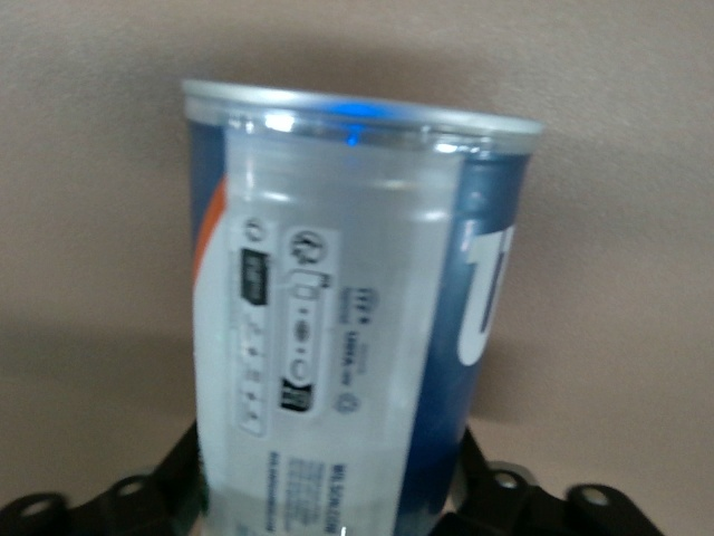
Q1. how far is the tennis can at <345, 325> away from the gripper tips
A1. 0.09 meters

